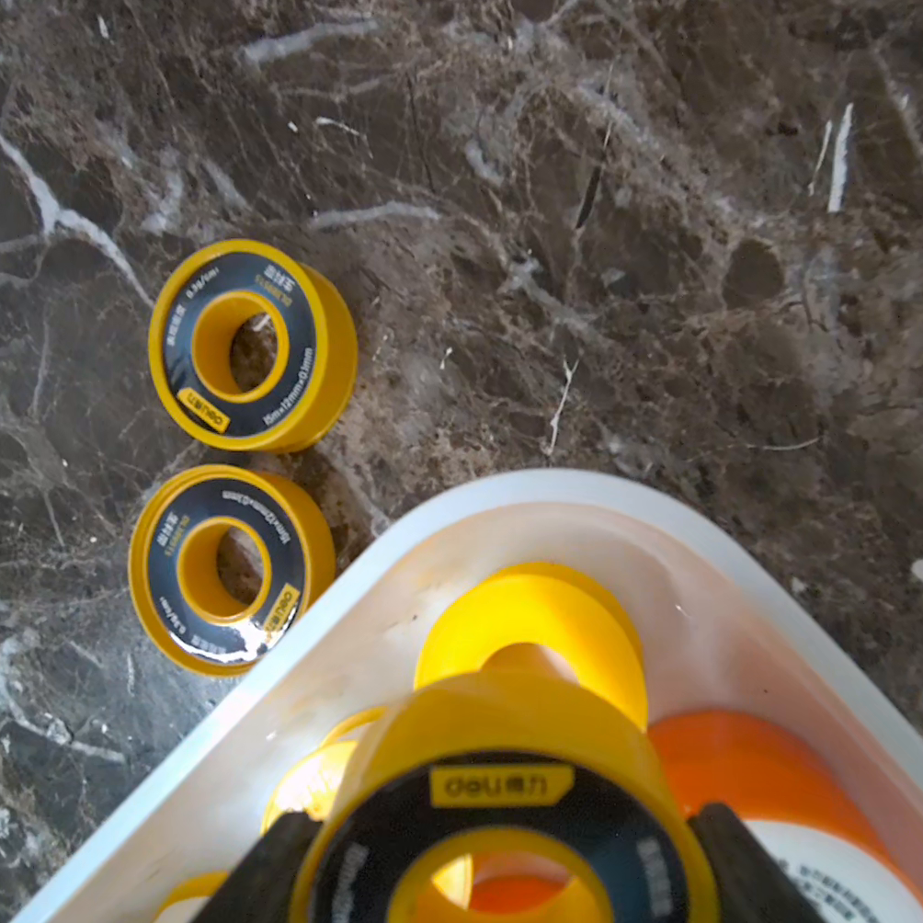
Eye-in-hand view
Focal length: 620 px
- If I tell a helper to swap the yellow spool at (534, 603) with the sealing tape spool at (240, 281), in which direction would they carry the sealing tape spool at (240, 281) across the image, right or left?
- right
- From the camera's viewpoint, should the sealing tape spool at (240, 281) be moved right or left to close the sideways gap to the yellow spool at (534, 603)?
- right
